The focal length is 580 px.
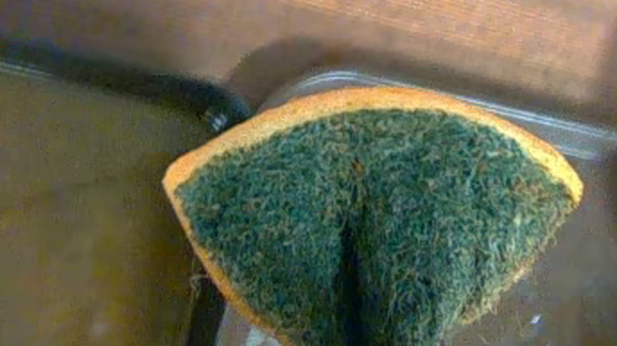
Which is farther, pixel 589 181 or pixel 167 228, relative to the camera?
pixel 589 181

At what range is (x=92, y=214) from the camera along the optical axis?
25.1 centimetres

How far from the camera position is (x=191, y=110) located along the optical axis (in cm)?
25.9

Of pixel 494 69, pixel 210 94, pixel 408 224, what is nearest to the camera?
pixel 408 224

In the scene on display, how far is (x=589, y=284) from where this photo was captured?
0.309m

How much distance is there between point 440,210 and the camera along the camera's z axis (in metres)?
0.077

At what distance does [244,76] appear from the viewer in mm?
269

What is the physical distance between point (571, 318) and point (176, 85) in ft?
0.772

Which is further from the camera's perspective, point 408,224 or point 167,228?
point 167,228

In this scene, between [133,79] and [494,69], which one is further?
[494,69]

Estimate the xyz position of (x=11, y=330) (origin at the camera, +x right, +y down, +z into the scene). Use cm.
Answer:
(-11.3, 6.0, 24.4)

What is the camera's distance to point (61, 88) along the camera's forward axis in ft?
0.817

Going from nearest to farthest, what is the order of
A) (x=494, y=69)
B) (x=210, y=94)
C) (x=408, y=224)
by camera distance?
(x=408, y=224), (x=210, y=94), (x=494, y=69)

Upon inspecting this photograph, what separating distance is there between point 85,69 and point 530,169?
20.9cm

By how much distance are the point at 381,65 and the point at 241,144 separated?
0.702ft

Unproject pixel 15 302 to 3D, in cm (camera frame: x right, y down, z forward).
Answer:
(-11.2, 4.9, 24.4)

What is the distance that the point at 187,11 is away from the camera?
0.866 ft

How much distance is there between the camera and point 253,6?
271mm

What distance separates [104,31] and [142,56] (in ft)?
0.059

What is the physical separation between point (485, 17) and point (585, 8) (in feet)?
0.226

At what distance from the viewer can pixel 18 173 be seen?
0.245m

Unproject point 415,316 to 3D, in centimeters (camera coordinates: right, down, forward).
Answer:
(1.4, 1.8, 7.4)

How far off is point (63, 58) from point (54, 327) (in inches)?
4.19
